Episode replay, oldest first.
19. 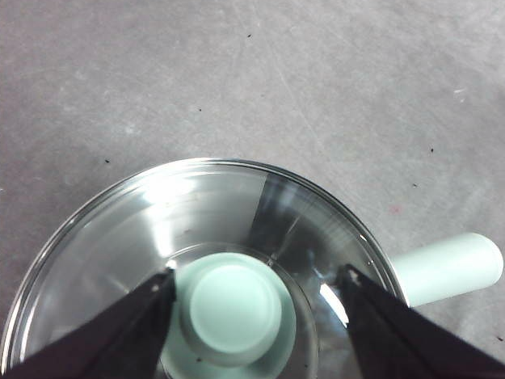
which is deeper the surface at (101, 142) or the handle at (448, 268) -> The surface at (101, 142).
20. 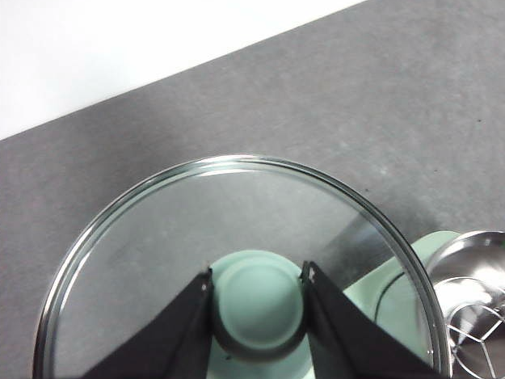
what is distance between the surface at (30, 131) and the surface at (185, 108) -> 193 mm.
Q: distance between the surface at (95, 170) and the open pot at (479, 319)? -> 431 mm.
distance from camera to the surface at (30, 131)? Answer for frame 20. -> 466 mm.
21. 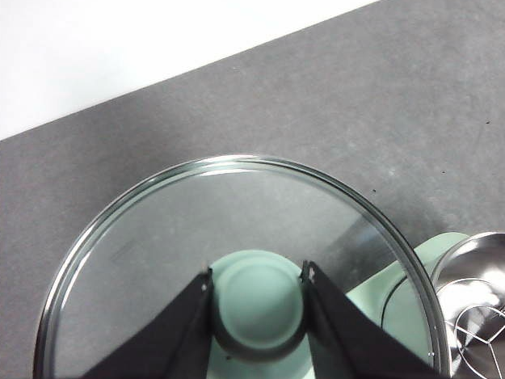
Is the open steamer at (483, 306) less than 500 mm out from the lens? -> Yep.
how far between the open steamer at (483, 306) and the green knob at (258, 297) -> 311 mm.
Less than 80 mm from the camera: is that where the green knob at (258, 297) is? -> Nope.
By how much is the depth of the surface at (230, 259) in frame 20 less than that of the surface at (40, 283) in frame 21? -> 268 mm.
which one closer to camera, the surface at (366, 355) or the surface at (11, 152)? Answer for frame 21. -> The surface at (366, 355).
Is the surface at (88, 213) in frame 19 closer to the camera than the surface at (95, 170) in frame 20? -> Yep.
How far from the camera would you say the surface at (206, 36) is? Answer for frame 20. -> 505 mm.
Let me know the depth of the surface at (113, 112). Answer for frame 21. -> 489 mm.
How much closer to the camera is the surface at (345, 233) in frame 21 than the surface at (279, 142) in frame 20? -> 73 mm.
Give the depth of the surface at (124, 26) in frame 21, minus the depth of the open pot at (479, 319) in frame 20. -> 98 mm.
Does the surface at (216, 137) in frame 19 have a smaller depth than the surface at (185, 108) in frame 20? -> Yep.
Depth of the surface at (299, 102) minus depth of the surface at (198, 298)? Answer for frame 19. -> 287 mm.
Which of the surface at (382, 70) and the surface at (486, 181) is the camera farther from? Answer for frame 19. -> The surface at (382, 70).
